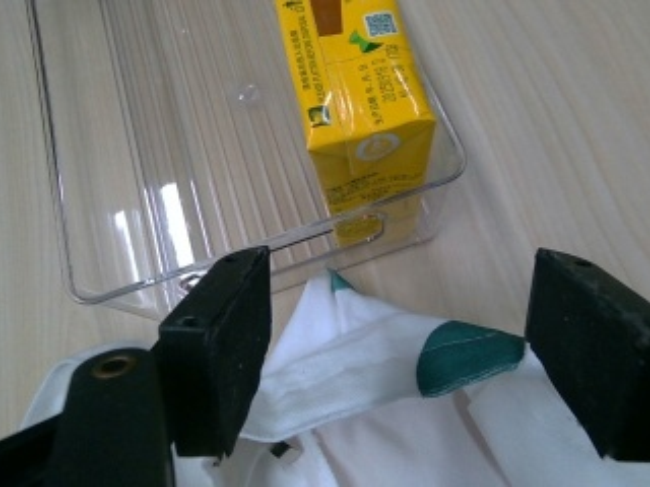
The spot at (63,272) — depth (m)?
0.255 m
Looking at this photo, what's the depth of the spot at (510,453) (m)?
0.176 m
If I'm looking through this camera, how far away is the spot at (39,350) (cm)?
24.4 cm
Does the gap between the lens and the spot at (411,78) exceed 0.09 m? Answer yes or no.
yes
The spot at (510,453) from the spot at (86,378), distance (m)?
0.171 m
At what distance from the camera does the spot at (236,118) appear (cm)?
27.4 cm
